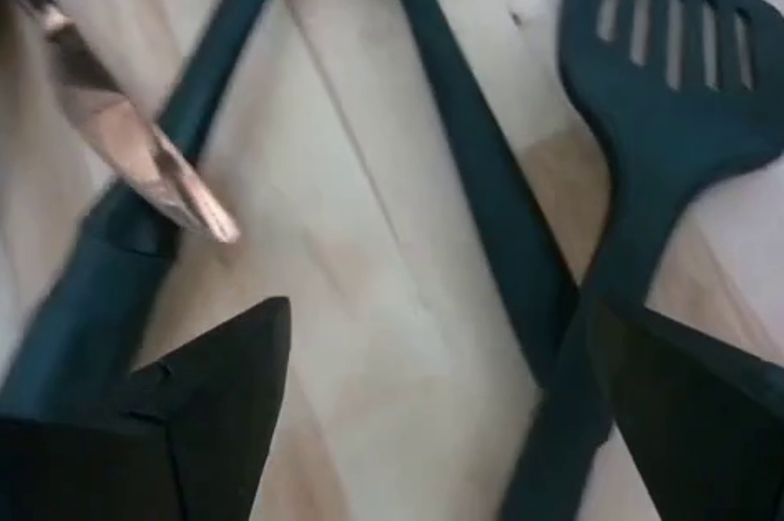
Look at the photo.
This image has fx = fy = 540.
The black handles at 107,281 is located 4.0 in from the end effector's fingertips.
